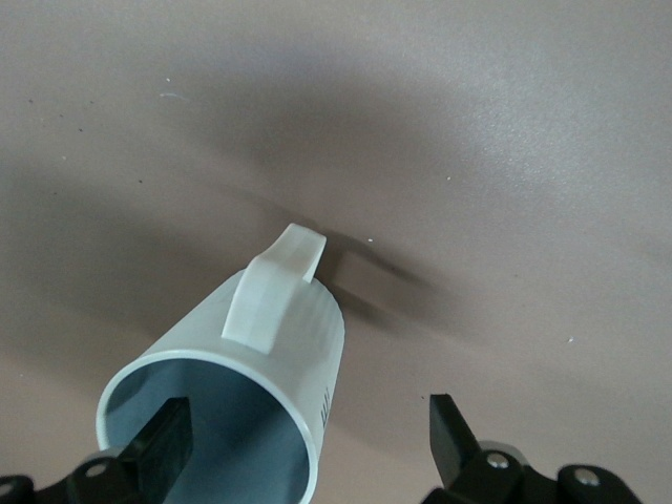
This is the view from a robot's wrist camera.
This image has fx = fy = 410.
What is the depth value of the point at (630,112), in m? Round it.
About 0.18 m
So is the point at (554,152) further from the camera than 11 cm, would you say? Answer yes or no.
Yes
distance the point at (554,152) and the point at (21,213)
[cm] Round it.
About 29 cm
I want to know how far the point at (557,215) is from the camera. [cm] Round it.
About 19 cm
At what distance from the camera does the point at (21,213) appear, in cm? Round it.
About 24 cm
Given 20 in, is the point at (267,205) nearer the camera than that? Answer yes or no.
Yes
